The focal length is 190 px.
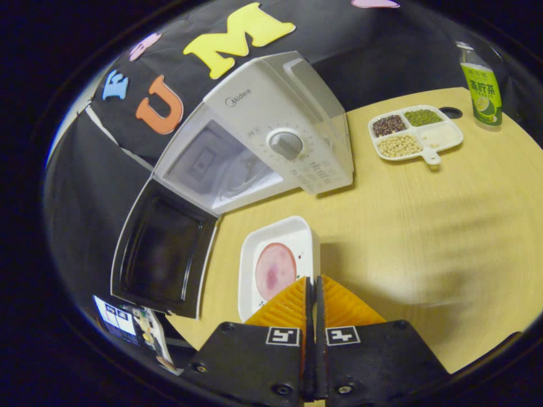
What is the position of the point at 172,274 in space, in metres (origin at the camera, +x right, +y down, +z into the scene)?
(-0.258, 0.191, 0.370)

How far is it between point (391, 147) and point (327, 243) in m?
0.197

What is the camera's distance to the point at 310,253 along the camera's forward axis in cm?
14.9

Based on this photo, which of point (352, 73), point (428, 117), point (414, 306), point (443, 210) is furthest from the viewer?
point (352, 73)

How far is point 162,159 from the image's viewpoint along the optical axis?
317 mm

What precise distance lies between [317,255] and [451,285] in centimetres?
15.1

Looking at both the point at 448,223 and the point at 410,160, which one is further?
the point at 410,160

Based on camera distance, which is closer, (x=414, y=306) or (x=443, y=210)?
(x=414, y=306)

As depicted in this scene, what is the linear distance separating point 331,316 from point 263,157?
8.49 inches

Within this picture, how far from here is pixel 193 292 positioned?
38.1 centimetres

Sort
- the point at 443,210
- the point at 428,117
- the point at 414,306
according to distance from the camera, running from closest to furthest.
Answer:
the point at 414,306 → the point at 443,210 → the point at 428,117

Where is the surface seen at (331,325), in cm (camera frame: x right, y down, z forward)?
(2.7, 7.3, 7.1)

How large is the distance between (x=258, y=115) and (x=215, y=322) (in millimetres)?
437

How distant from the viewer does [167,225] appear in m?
0.406

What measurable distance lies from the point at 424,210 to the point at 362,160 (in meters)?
0.148

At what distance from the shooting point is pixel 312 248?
0.152 metres

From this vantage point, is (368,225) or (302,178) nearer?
(368,225)

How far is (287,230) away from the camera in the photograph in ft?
0.703

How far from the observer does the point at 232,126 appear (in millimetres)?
191

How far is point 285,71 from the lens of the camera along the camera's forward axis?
0.164 m

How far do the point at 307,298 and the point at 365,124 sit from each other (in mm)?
384

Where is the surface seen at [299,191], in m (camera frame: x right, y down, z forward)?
(0.052, -0.025, 0.337)

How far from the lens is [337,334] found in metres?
0.056
